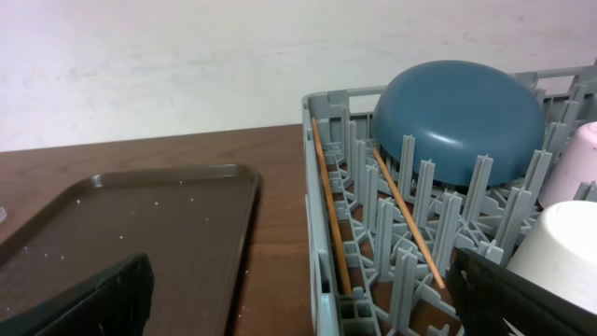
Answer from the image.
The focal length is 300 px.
How much more must the gripper move forward for its fingers to be level with the white cup seen at column 554, row 259? (in millimetres) No need to be exact. Write numbers in words.
sixty-five millimetres

How much more must the gripper move forward for its fingers to be level with the blue bowl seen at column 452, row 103? (in millimetres) No need to be exact. Write numbers in words.
two hundred seventy-seven millimetres

Operator check: the white cup seen at column 554, row 259 left or right of TCP?
right

Which way should I jog the tool to line it up with the blue bowl, left or right?
right

